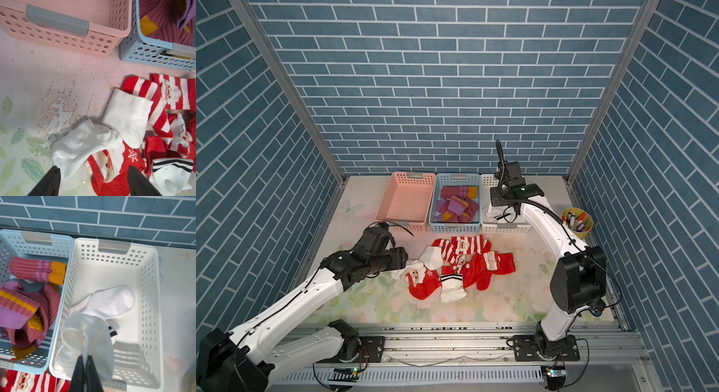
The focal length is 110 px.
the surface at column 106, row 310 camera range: 0.32m
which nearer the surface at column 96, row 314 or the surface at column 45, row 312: the surface at column 45, row 312
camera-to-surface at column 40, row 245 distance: 0.31m
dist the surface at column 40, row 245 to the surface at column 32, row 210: 0.11m
